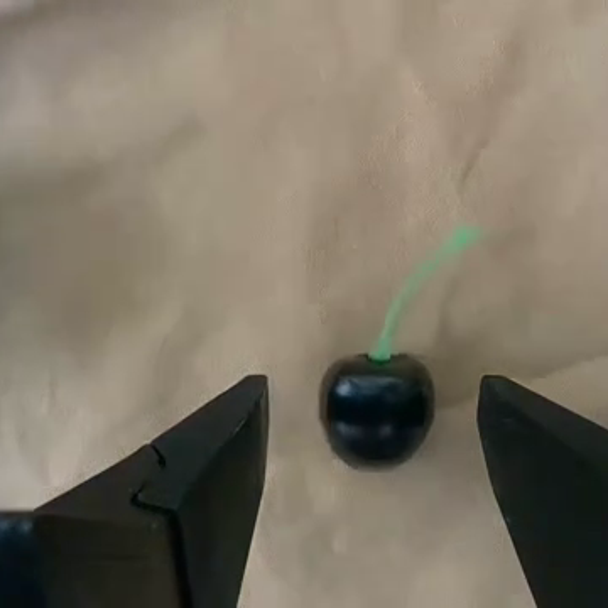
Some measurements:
Describe the move, relative to the hand, that would put the fingertips at the dark cherry. Measure in m. Leave out the unit. Positive means right and up and forward.
[-0.002, 0.002, 0.001]
